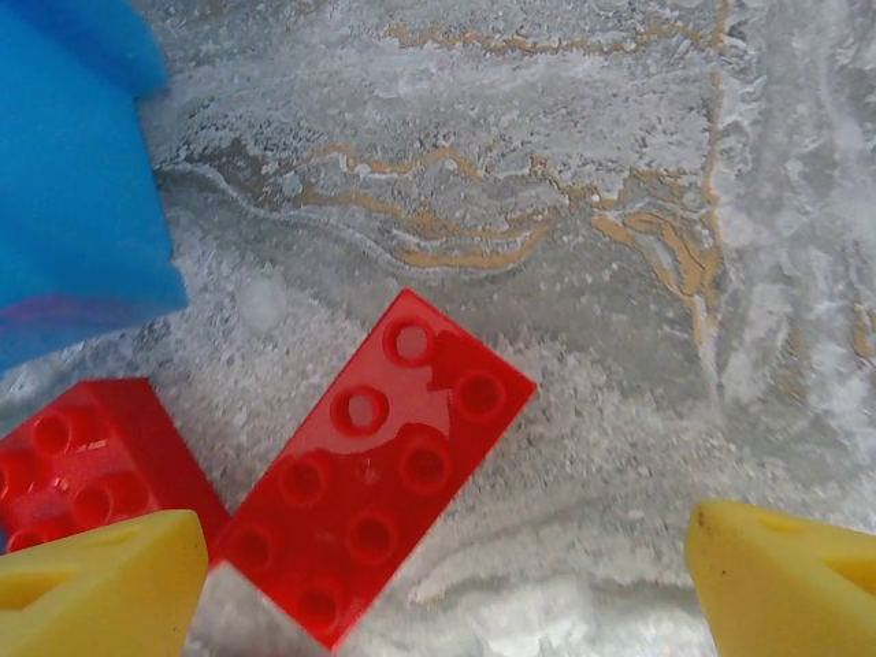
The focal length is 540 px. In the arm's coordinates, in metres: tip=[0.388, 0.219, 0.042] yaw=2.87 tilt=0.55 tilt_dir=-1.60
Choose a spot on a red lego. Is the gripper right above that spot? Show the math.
Red lego: pixel (415, 411)
Going straight down, the gripper lands at: (448, 526)
Gap right in the picture ≈ -0.006 m
Gap up in the picture ≈ 0.020 m
Picture right, in the arm's axes = (cos(yaw), sin(yaw)) = (cos(2.87), sin(2.87)) = (-0.963, 0.268)
Picture up, in the arm's axes = (-sin(yaw), cos(yaw)) = (-0.268, -0.963)
Move = gap right × picture right + gap up × picture up = -0.006 × (-0.963, 0.268) + 0.020 × (-0.268, -0.963) = (0.000, -0.021) m
New position = tip + move = (0.388, 0.219) + (0.000, -0.021) = (0.388, 0.198) m
Length of the move = √(0.000² + (-0.021)²) = 0.021 m
Lined up (within 0.02 m)? 0.021 ≥ 0.02, so no
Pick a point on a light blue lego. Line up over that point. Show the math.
Light blue lego: pixel (86, 270)
Going straight down, the gripper lands at: (448, 526)
Gap right in the picture ≈ -0.048 m
Gap up in the picture ≈ 0.043 m
Picture right, in the arm's axes = (cos(yaw), sin(yaw)) = (cos(2.87), sin(2.87)) = (-0.963, 0.268)
Picture up, in the arm's axes = (-sin(yaw), cos(yaw)) = (-0.268, -0.963)
Move = gap right × picture right + gap up × picture up = -0.048 × (-0.963, 0.268) + 0.043 × (-0.268, -0.963) = (0.035, -0.054) m
New position = tip + move = (0.388, 0.219) + (0.035, -0.054) = (0.423, 0.165) m
Length of the move = √(0.035² + (-0.054)²) = 0.064 m
Lined up before the move (within 0.02 m)? 0.064 ≥ 0.02, so no
